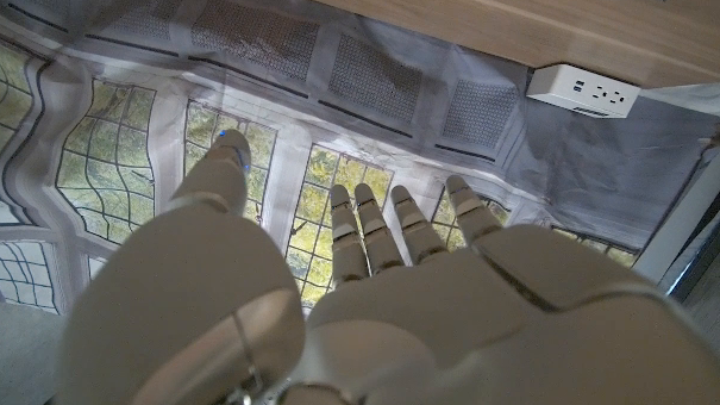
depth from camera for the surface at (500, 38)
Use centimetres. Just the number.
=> 41.5
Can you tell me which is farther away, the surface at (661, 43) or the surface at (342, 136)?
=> surface at (342, 136)
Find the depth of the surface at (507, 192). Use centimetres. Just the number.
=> 53.5
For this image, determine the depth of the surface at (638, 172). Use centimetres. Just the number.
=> 51.7
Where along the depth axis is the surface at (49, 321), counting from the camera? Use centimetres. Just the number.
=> 97.5
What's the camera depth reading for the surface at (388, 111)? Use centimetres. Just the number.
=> 49.7
